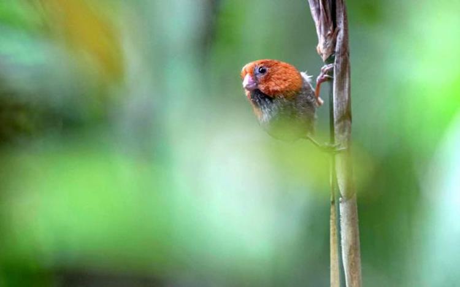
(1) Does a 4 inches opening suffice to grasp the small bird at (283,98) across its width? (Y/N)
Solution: Y
